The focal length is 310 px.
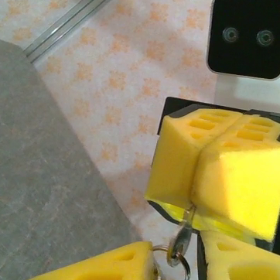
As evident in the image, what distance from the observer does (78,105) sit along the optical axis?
0.831m

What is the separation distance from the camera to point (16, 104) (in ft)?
2.128

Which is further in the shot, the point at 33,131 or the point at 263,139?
the point at 33,131

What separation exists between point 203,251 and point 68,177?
59.3 cm

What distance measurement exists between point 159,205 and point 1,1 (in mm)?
696

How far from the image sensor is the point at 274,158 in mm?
93

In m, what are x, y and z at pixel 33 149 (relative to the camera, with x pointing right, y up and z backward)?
(-0.203, -0.018, -0.605)

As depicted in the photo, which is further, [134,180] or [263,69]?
[134,180]

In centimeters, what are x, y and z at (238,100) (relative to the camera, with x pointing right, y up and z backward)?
(5.7, 2.3, -17.3)

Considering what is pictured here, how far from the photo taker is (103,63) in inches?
31.63

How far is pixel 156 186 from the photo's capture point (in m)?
0.107

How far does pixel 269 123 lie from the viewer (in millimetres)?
125

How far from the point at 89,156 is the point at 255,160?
70.5 centimetres

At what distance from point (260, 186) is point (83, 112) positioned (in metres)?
0.763

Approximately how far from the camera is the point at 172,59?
74.2 centimetres

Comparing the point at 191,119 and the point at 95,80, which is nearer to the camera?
the point at 191,119

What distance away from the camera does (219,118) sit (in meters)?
0.125
